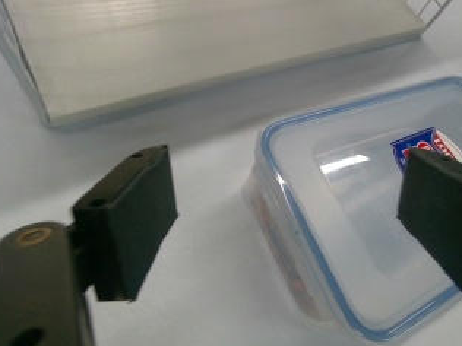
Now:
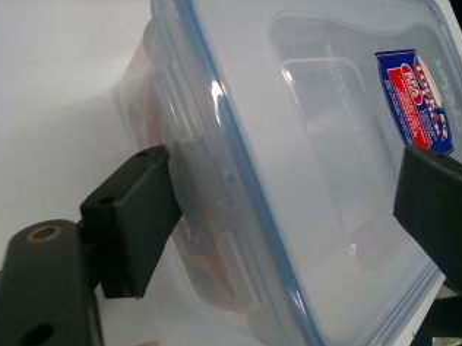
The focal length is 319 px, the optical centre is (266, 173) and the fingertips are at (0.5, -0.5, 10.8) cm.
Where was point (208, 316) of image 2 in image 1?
[311, 326]
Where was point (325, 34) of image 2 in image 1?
[349, 143]
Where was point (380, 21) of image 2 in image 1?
[400, 118]
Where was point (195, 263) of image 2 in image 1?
[294, 286]
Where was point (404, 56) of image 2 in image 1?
[420, 135]
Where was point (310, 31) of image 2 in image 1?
[339, 144]
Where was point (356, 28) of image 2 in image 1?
[377, 131]
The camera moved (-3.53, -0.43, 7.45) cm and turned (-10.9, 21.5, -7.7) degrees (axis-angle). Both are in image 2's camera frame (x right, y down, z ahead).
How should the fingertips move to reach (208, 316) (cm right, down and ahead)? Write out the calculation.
In image 1: (311, 326)
Lens distortion: small
Without the rotation = (311, 326) rotated by (10.9, -21.5, 7.7) degrees = (174, 256)
Parallax in y = 256 - 316 = -60 px
Pixels from centre = 256 - 173 = 83 px
Depth = (focal length * move down - pixels from centre * move ahead) / parallax = (319 * (-0.43) - 83 * 7.45) / (-60) = (-137.17 - 618.35) / (-60) = -755.52 / (-60) = 12.6 cm
Right of the camera = (x - centre x) * depth / focal length = (208 - 266) * 12.6 / 319 = -2.3 cm
Down from the camera = (y - centre y) * depth / focal length = (316 - 173) * 12.6 / 319 = 5.6 cm
From the fingertips = (right, down, depth) - fingertips = (-2.3, 5.6, 12.6) - (0.5, -0.5, 10.8) = (-2.8, 6.1, 1.8) cm
Between the fingers? no
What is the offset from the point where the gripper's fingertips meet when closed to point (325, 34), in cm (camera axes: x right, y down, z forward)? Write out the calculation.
In image 1: (349, 143)
Lens distortion: small
Without the rotation = (349, 143) rotated by (10.9, -21.5, 7.7) degrees = (236, 85)
Parallax in x = 236 - 325 = -89 px
Pixels from centre = 236 - 266 = -30 px
Depth = (focal length * move right - pixels from centre * move ahead) / parallax = (319 * (-3.53) - (-30) * 7.45) / (-89) = (-1126.07 - (-223.5)) / (-89) = -902.57 / (-89) = 10.1 cm
Right of the camera = (x - centre x) * depth / focal length = (325 - 266) * 10.1 / 319 = 1.9 cm
Down from the camera = (y - centre y) * depth / focal length = (34 - 173) * 10.1 / 319 = -4.4 cm
From the fingertips = (right, down, depth) - fingertips = (1.9, -4.4, 10.1) - (0.5, -0.5, 10.8) = (1.4, -3.9, -0.7) cm
Between the fingers? no
